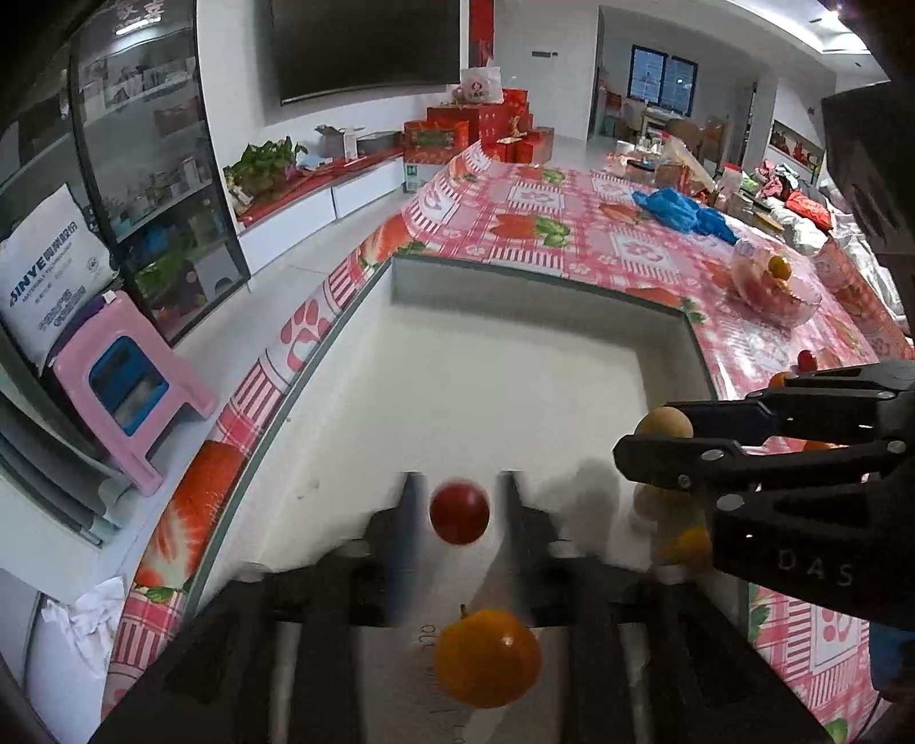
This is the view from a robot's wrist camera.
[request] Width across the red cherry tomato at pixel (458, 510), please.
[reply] around 2.1 centimetres
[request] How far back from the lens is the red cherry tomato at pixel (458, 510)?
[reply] around 11.6 centimetres
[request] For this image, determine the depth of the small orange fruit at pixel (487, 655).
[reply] around 8.5 centimetres
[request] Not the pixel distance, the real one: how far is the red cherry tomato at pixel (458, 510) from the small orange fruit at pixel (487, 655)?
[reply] around 5.1 centimetres
